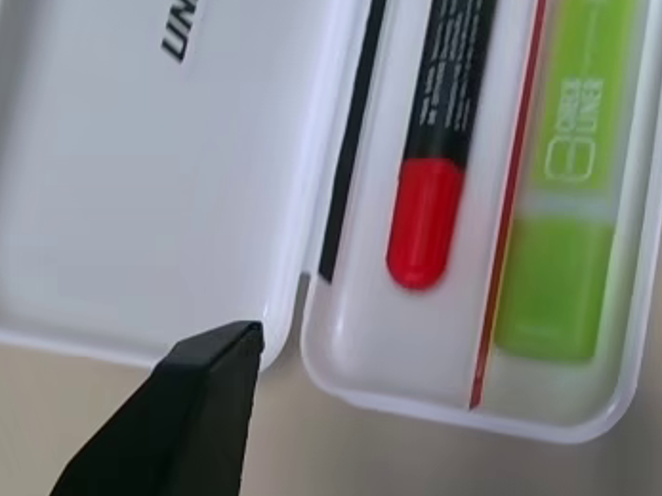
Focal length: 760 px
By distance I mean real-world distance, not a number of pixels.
Measure the point at (306, 395) to the point at (411, 168), straight line.
Answer:
They're about 3in apart.
From the camera, how far is the point at (306, 395)?
Answer:
Its depth is about 8in.
Give an estimate of the distance between the point at (605, 63) and the point at (443, 409).
Answer:
Looks like 4in.
